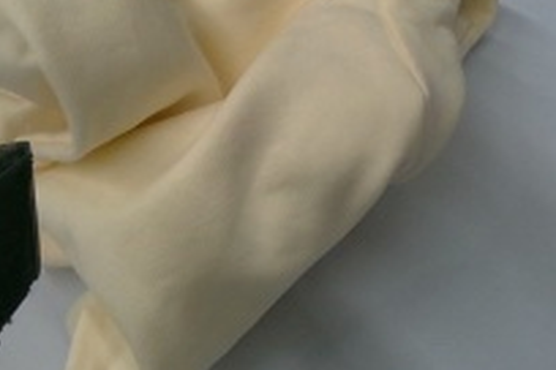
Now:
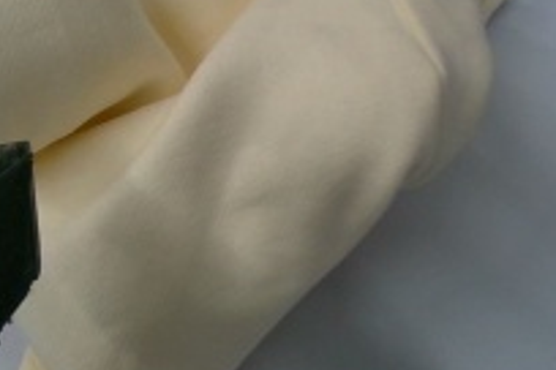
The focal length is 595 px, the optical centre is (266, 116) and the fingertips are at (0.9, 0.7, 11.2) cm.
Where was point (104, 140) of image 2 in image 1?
[159, 134]
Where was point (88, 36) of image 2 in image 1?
[155, 54]
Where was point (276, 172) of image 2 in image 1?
[296, 165]
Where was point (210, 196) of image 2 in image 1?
[245, 181]
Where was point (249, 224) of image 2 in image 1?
[273, 204]
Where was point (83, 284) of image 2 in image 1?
[145, 245]
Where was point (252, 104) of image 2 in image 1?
[278, 112]
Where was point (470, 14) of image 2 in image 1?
[450, 49]
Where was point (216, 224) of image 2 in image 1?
[249, 203]
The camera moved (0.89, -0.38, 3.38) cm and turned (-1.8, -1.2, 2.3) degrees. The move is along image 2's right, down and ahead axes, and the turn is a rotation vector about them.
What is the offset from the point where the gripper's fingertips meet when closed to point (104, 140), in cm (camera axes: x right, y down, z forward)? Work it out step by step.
Match in image 1: (159, 134)
Lens distortion: small
Without the rotation = (159, 134) rotated by (1.8, 1.2, -2.3) degrees = (172, 119)
Parallax in x = 172 - 104 = 68 px
Pixels from centre = 172 - 266 = -94 px
Depth = (focal length · move right - pixels from centre · move ahead) / parallax = (595 · 0.89 - (-94) · 3.38) / 68 = (529.55 - (-317.72)) / 68 = 847.27 / 68 = 12.5 cm
Right of the camera = (x - centre x) · depth / focal length = (104 - 266) · 12.5 / 595 = -3.4 cm
Down from the camera = (y - centre y) · depth / focal length = (140 - 116) · 12.5 / 595 = 0.5 cm
Offset = (right, down, depth) - fingertips = (-3.4, 0.5, 12.5) - (0.9, 0.7, 11.2) = (-4.3, -0.2, 1.3) cm
Between the fingers? maybe
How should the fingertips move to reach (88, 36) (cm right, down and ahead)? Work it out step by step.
Match in image 1: (155, 54)
Lens distortion: small
Without the rotation = (155, 54) rotated by (1.8, 1.2, -2.3) degrees = (165, 40)
Parallax in x = 165 - 88 = 77 px
Pixels from centre = 165 - 266 = -101 px
Depth = (focal length · move right - pixels from centre · move ahead) / parallax = (595 · 0.89 - (-101) · 3.38) / 77 = (529.55 - (-341.38)) / 77 = 870.93 / 77 = 11.3 cm
Right of the camera = (x - centre x) · depth / focal length = (88 - 266) · 11.3 / 595 = -3.4 cm
Down from the camera = (y - centre y) · depth / focal length = (36 - 116) · 11.3 / 595 = -1.5 cm
Offset = (right, down, depth) - fingertips = (-3.4, -1.5, 11.3) - (0.9, 0.7, 11.2) = (-4.3, -2.2, 0.1) cm
Between the fingers? no
